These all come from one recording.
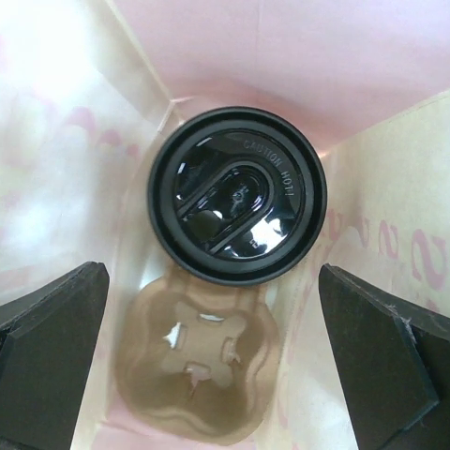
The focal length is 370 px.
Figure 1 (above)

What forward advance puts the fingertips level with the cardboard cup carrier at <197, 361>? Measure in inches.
0.3 inches or so.
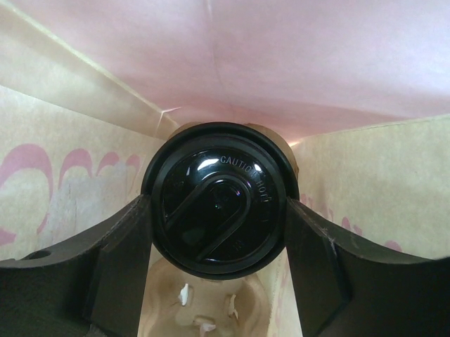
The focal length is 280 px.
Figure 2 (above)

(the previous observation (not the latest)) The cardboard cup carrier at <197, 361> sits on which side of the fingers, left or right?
That's left.
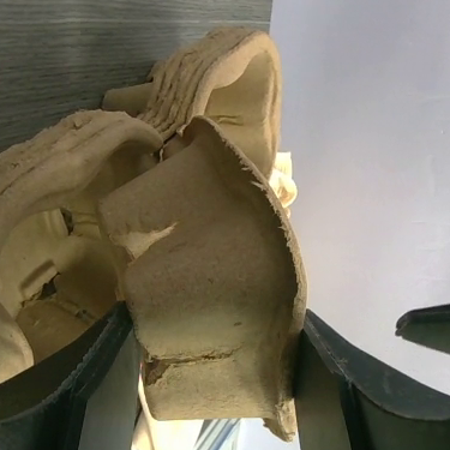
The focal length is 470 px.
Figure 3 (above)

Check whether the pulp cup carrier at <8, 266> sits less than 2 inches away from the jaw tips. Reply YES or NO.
NO
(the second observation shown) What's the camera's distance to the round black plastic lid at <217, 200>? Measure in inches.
Looks like 5.6 inches.
